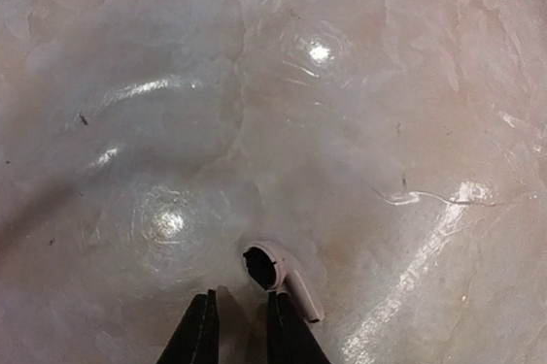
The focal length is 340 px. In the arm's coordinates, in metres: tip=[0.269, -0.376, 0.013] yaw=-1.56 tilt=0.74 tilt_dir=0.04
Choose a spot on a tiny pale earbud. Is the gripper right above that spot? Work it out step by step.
Tiny pale earbud: pixel (290, 277)
Spot straight below the gripper: (241, 304)
Gap right in the image ≈ 0.015 m
Gap up in the image ≈ 0.009 m
Image right, in the arm's axes = (cos(yaw), sin(yaw)) = (cos(-1.56), sin(-1.56)) = (0.011, -1.000)
Image up, in the arm's axes = (-sin(yaw), cos(yaw)) = (1.000, 0.011)
Move = gap right × image right + gap up × image up = 0.015 × (0.011, -1.000) + 0.009 × (1.000, 0.011) = (0.009, -0.015) m
Goal = tip + move = (0.269, -0.376) + (0.009, -0.015) = (0.278, -0.391) m
Distance to move = √(0.009² + (-0.015)²) = 0.017 m
Lined up (within 0.02 m)? 0.017 < 0.02, so yes
